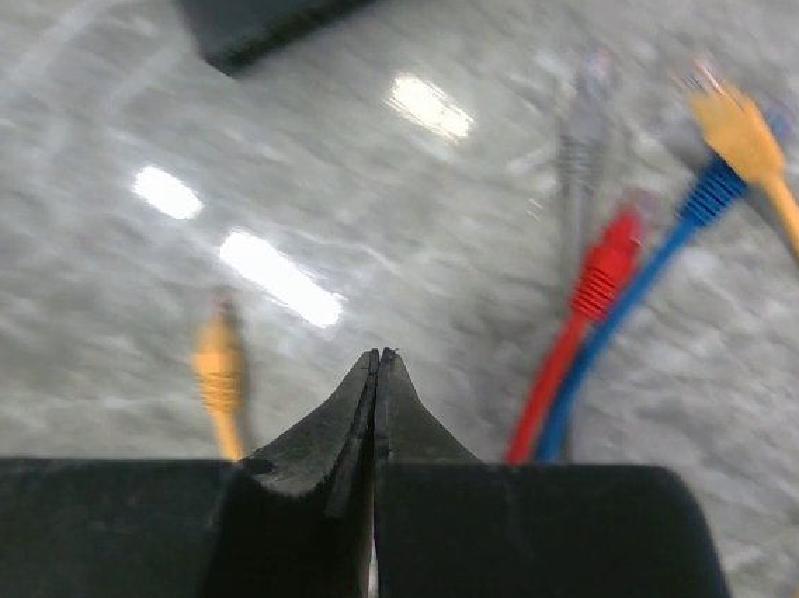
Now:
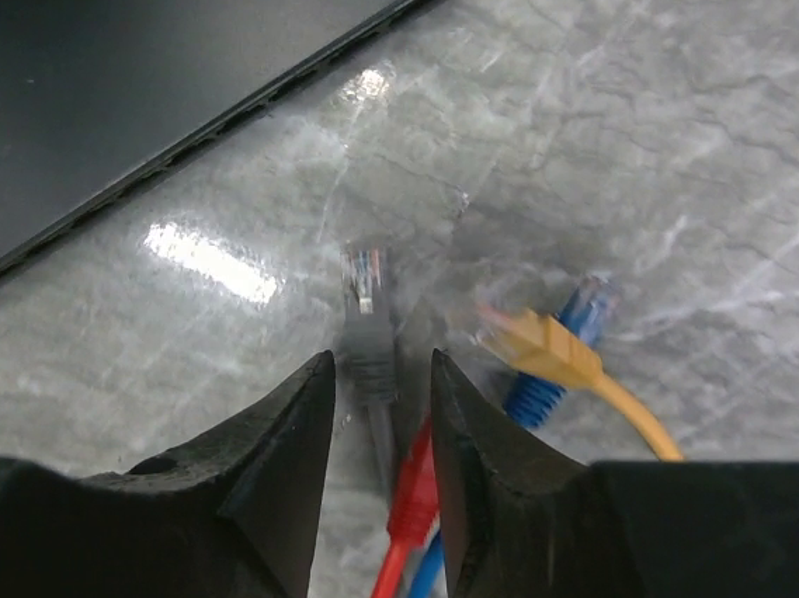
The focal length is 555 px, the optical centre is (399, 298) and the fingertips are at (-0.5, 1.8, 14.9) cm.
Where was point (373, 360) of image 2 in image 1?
[580, 141]
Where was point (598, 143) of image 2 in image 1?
out of view
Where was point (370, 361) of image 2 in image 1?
[577, 142]
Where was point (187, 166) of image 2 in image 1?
out of view
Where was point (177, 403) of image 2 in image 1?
[390, 182]
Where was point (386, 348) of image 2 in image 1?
[593, 136]
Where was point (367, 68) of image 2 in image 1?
out of view
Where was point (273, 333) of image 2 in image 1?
[484, 128]
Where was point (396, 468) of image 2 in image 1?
[584, 249]
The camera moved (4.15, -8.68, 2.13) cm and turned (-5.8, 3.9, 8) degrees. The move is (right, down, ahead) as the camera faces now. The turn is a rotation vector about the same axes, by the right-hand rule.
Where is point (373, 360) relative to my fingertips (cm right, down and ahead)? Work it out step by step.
Match in image 1: (580, 141)
Lens distortion: small
Without the rotation = (580, 141) rotated by (5.8, -3.9, -8) degrees = (517, 60)
Shift in y = 60 - 360 = -300 px
Pixels from centre = 60 - 298 = -238 px
Depth = (focal length * move down - pixels from centre * move ahead) / shift = (555 * (-8.68) - (-238) * 2.13) / (-300) = (-4817.4 - (-506.94)) / (-300) = -4310.46 / (-300) = 14.4 cm
Right of the camera = (x - centre x) * depth / focal length = (373 - 399) * 14.4 / 555 = -0.7 cm
Down from the camera = (y - centre y) * depth / focal length = (360 - 298) * 14.4 / 555 = 1.6 cm
From the fingertips = (right, down, depth) - fingertips = (-0.7, 1.6, 14.4) - (-0.5, 1.8, 14.9) = (-0.2, -0.2, -0.5) cm
If I closed now, would that point be between the fingertips? yes
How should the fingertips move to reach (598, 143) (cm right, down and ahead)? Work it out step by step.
Match in image 1: out of view, so can't triangulate
Depth ~ 14.2 cm
Right of the camera = (x - centre x) * depth / focal length = (598 - 399) * 14.2 / 555 = 5.1 cm
Down from the camera = (y - centre y) * depth / focal length = (143 - 298) * 14.2 / 555 = -4.0 cm
From the fingertips = (right, down, depth) - fingertips = (5.1, -4.0, 14.2) - (-0.5, 1.8, 14.9) = (5.6, -5.8, -0.7) cm
If I closed now, would that point be between the fingertips? no
